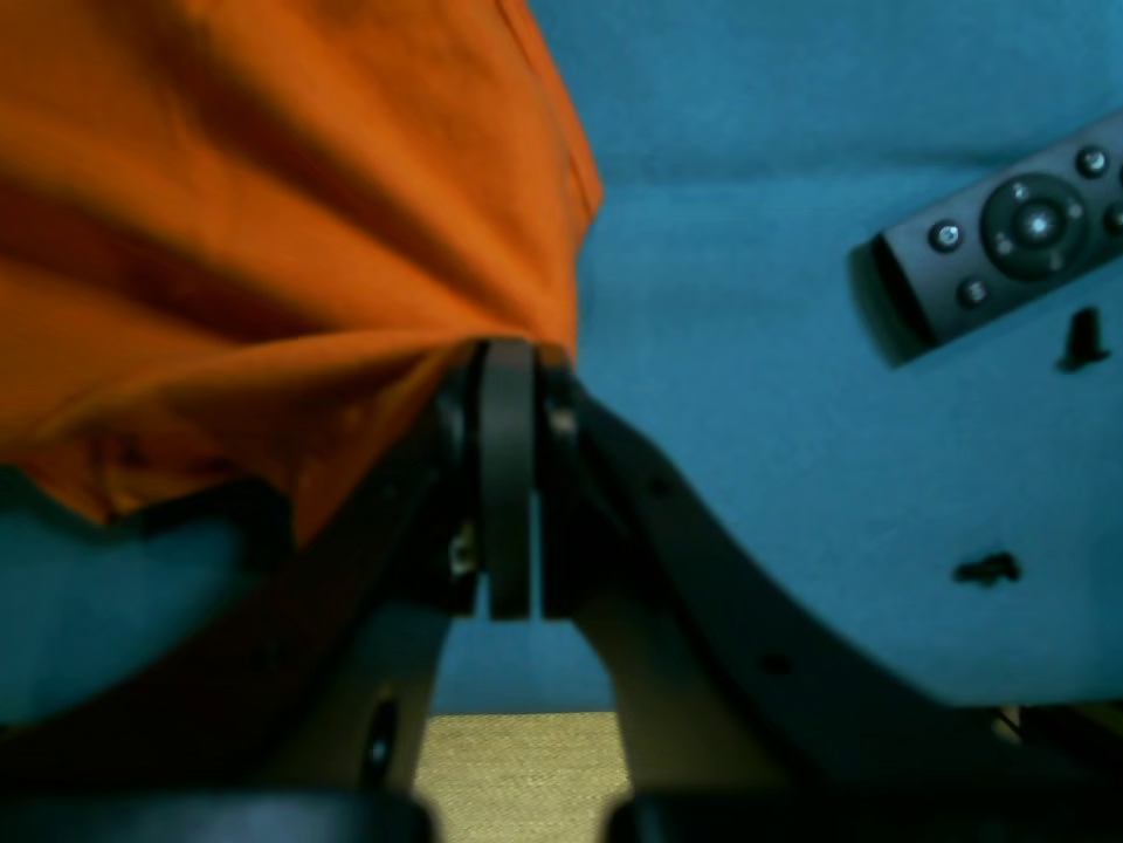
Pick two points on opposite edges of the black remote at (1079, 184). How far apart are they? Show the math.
True size ≈ 3.7 cm
Edge pixels: (1058, 143), (1115, 255)
Size in pixels = sqrt((1115 - 1058)^2 + (255 - 143)^2) = 126 px
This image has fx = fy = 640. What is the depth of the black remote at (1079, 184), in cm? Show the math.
Depth = focal length * true size / size in pixels = 640 * 3.7 / 126 = 18.8 cm
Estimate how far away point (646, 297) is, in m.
0.199
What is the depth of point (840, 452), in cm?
20.2
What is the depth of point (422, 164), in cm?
15.7
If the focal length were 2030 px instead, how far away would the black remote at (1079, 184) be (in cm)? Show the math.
Depth = focal length * true size / size in pixels = 2030 * 3.7 / 126 = 59.6 cm
